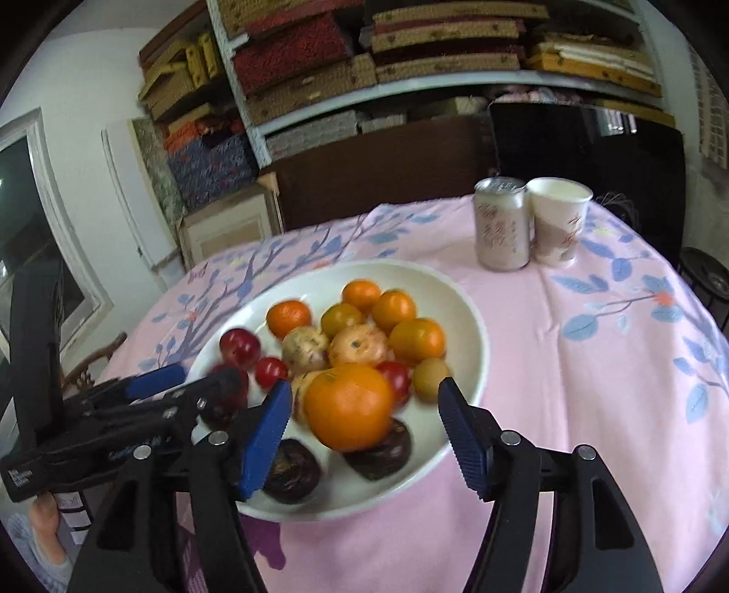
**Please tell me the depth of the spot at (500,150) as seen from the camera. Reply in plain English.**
Measured from the camera, the spot at (500,150) is 74.7 cm away.

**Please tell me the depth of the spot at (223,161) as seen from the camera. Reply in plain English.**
Measured from the camera, the spot at (223,161) is 110.1 cm away.

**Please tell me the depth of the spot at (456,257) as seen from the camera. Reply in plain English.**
Measured from the camera, the spot at (456,257) is 32.3 cm away.

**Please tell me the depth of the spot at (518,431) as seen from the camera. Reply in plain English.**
Measured from the camera, the spot at (518,431) is 14.8 cm away.

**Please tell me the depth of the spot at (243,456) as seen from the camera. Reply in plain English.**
Measured from the camera, the spot at (243,456) is 6.9 cm away.

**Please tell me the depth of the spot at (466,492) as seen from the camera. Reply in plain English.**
Measured from the camera, the spot at (466,492) is 13.0 cm away.

